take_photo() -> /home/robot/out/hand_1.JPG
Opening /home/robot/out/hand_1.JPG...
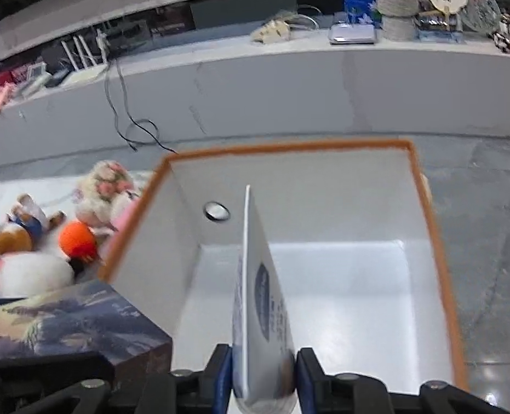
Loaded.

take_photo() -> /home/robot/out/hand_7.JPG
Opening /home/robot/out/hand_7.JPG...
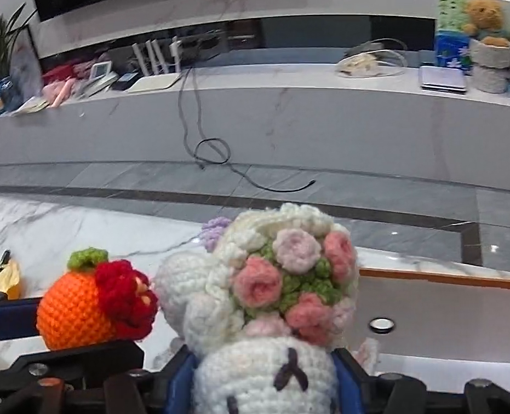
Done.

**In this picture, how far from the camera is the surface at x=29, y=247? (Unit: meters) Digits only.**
0.61

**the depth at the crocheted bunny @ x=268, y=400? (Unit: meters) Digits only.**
0.10

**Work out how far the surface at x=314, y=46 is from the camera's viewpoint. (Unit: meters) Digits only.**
1.45

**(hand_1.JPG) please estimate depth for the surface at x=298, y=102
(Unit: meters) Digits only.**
1.33

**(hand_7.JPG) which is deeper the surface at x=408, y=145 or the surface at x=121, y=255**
surface at x=408, y=145

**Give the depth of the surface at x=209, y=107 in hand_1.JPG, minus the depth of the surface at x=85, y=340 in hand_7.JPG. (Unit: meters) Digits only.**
1.26

